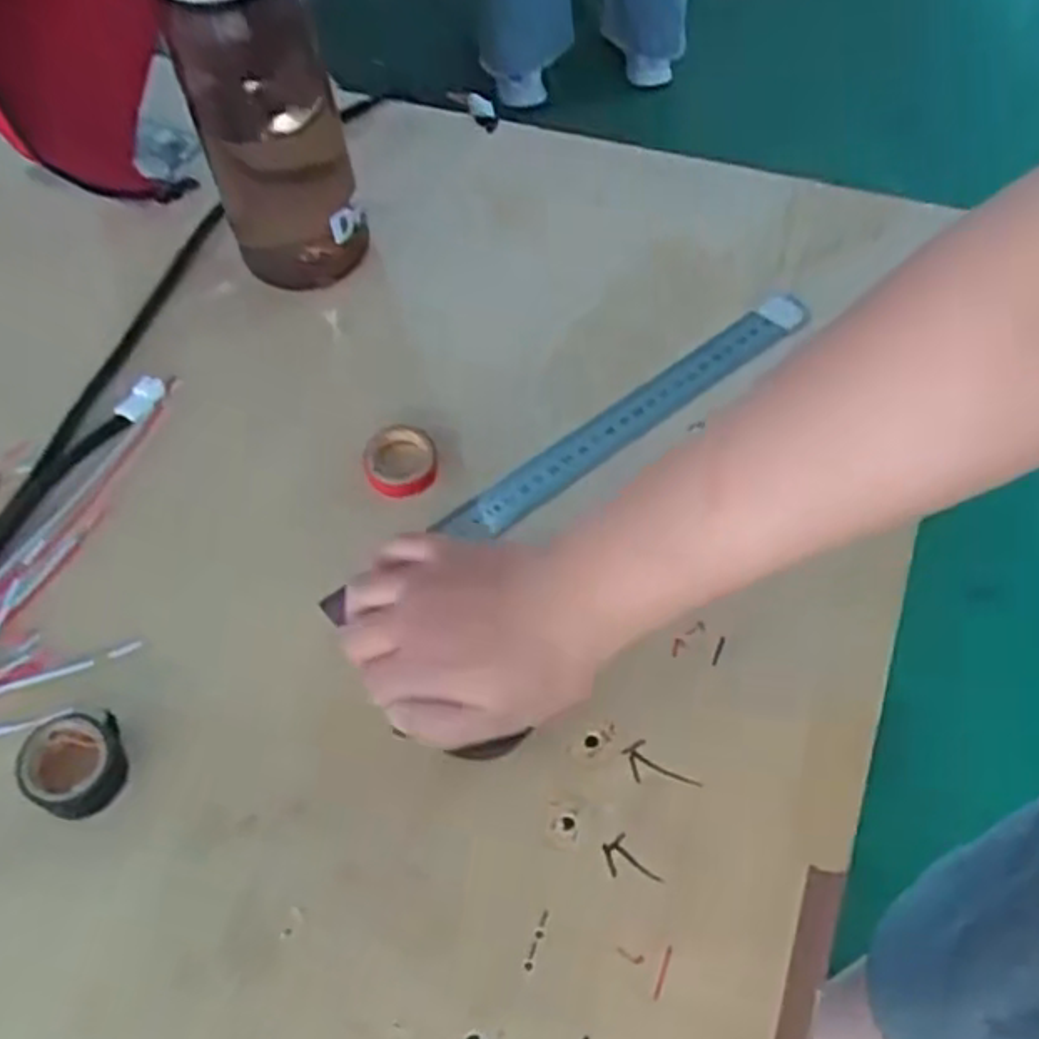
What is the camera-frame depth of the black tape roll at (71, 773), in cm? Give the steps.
Edge pixels: (14, 766), (129, 766)
True span parallel to the image plane: about 5.1 cm
Span in pixels = 129 - 14 = 115 px
Focal length: about 990 px
Distance from the camera = focal length * true span / span in pixels = 990 * 5.1 / 115 = 43.9 cm
